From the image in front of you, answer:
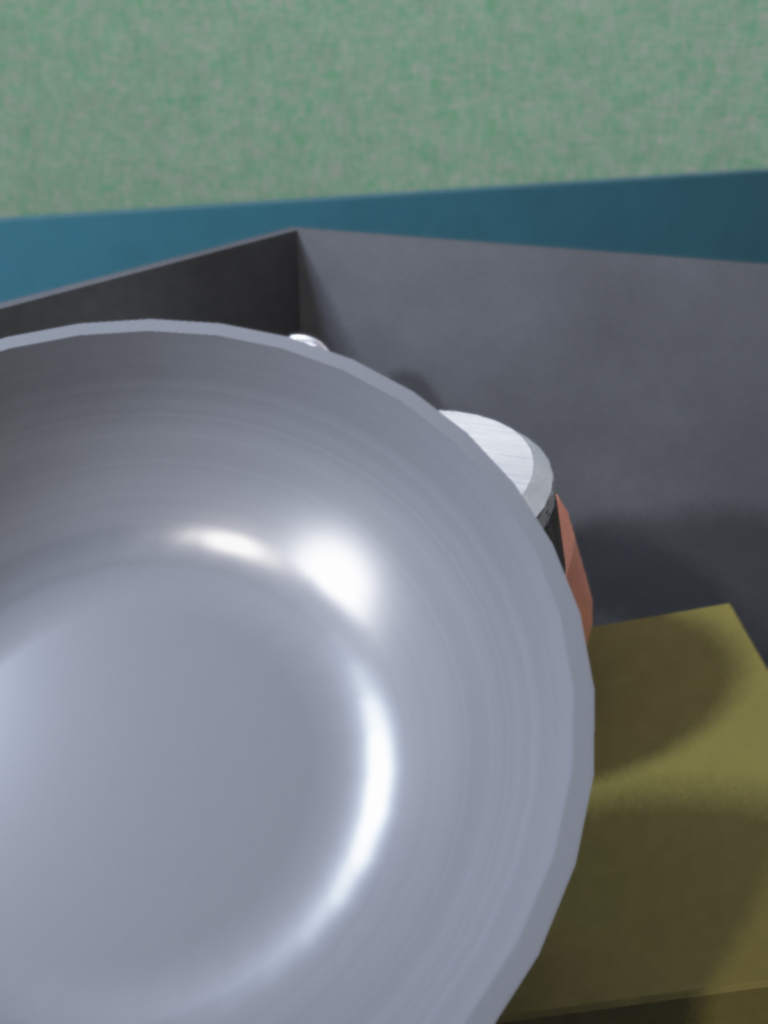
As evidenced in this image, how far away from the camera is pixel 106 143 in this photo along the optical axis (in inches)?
162.15

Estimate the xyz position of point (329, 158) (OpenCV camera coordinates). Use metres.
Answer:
(-0.174, -1.127, 3.835)

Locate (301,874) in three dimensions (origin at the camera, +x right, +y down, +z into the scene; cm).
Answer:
(-1.3, 5.7, 18.9)

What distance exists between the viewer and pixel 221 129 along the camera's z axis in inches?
155.12

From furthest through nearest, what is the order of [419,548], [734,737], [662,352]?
[662,352] → [734,737] → [419,548]

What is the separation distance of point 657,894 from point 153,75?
4106 millimetres

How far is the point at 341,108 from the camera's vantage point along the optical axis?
12.344ft

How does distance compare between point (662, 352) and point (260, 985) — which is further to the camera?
point (662, 352)

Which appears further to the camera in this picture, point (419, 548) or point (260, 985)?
point (419, 548)

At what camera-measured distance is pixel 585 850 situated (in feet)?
0.832

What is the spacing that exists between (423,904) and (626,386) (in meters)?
0.274

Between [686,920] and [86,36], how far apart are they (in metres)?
4.260

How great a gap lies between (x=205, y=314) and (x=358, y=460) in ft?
0.723

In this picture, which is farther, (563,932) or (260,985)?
(563,932)

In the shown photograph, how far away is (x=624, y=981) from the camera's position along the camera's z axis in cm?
21.3

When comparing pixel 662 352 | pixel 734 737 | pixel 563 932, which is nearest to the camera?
pixel 563 932

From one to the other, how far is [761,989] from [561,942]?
1.48 inches

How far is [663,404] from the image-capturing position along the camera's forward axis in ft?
1.359

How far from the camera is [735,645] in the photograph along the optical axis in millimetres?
330

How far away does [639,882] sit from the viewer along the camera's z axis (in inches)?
9.42

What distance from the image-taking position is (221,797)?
197mm

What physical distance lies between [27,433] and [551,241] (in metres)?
0.796

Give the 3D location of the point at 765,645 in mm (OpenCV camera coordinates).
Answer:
(135, 47, 426)
